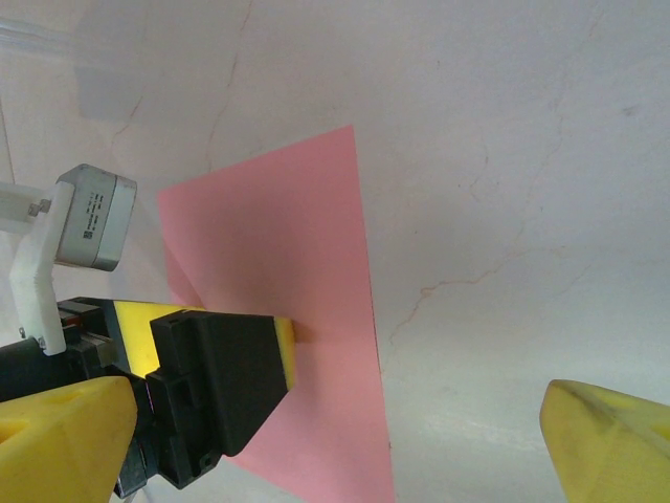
**Question:** The sheet at pixel (x=283, y=240) — depth? In meters, please. Roughly is fine. Answer in JSON.
**Answer:** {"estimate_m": 0.22}

**Question:** Estimate depth: point (x=332, y=49). In meters, please. Roughly is fine. Answer in JSON.
**Answer:** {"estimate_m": 0.18}

**Question:** Is distance camera to point (x=74, y=447) smaller than 0.03m? Answer in JSON.
**Answer:** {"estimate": false}

**Question:** How much deeper does point (x=420, y=78) sit in the image than point (x=565, y=351)? In meters, please. Roughly is fine. Answer in JSON.
**Answer:** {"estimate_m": 0.02}

**Question:** How much distance separates the camera from point (x=158, y=210)? In meters, please. Roughly is fine. Answer in JSON.
**Answer:** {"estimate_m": 0.31}

